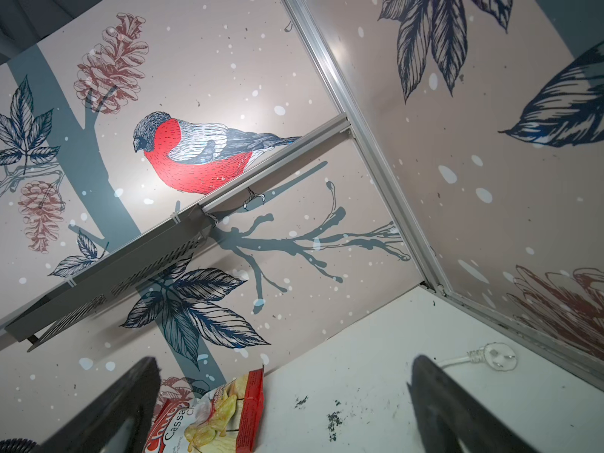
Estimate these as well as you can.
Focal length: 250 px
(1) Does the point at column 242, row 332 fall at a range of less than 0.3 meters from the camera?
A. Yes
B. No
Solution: B.
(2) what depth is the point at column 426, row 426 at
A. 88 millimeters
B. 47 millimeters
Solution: A.
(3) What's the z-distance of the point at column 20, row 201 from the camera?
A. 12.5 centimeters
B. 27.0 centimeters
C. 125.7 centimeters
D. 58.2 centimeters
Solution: D.
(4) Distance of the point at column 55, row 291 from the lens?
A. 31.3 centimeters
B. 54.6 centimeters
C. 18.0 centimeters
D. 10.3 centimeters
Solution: B.
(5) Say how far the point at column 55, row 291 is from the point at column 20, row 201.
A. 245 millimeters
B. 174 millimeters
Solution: A.
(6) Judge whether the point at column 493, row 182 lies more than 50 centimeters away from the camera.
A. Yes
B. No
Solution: B.
